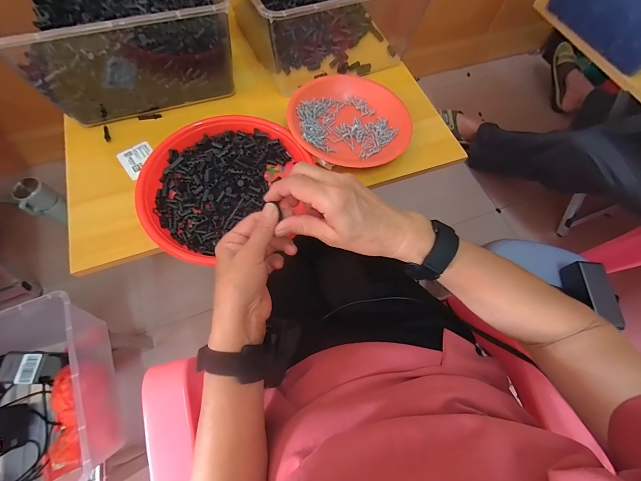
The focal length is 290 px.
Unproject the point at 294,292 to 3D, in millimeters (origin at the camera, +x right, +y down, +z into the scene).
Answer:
(-38, 77, 430)

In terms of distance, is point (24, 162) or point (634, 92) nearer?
point (634, 92)

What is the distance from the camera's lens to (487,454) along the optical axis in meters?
0.209

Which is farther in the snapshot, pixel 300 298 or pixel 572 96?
pixel 572 96

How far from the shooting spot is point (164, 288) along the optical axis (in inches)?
35.51

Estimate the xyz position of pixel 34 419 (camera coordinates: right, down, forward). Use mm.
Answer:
(-538, 337, 548)

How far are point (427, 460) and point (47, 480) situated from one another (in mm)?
674

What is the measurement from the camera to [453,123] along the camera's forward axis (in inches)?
43.62

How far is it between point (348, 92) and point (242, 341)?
44.3cm

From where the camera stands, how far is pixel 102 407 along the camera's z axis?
501 millimetres

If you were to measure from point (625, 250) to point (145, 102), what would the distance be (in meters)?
1.596

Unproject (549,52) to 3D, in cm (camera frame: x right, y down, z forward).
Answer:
(108.3, -89.1, 137.7)

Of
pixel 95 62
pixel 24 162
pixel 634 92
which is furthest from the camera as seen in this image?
pixel 24 162

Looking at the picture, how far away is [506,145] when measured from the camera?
3.027 feet

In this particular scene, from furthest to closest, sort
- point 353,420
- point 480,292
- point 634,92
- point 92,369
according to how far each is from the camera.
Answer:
1. point 634,92
2. point 92,369
3. point 480,292
4. point 353,420

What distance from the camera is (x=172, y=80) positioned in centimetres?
44.5

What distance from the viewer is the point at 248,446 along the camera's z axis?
0.869ft

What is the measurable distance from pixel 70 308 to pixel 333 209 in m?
0.528

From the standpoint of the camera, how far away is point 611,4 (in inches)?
21.62

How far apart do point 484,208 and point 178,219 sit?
1070 mm

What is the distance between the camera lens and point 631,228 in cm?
102.4

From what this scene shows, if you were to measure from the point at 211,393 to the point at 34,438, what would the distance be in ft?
1.790

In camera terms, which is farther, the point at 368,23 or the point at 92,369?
the point at 368,23
